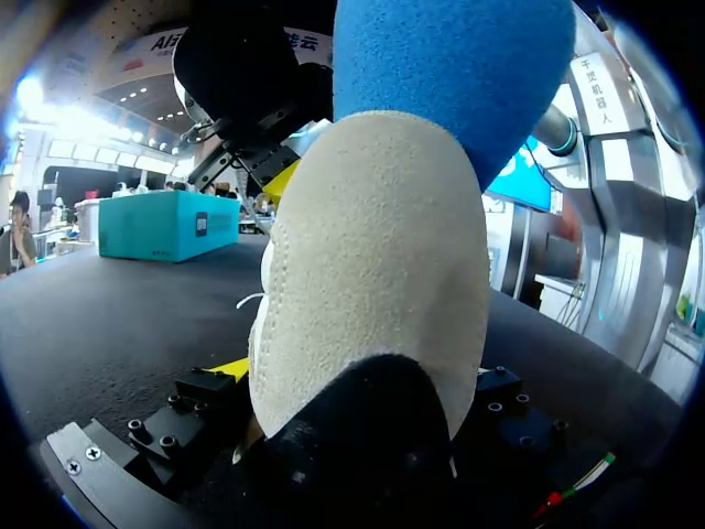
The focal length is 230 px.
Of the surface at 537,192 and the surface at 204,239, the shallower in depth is the surface at 204,239.
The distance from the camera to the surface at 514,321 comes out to 257 mm.
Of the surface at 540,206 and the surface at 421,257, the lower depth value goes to the surface at 421,257.
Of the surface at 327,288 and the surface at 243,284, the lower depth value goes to the surface at 327,288.
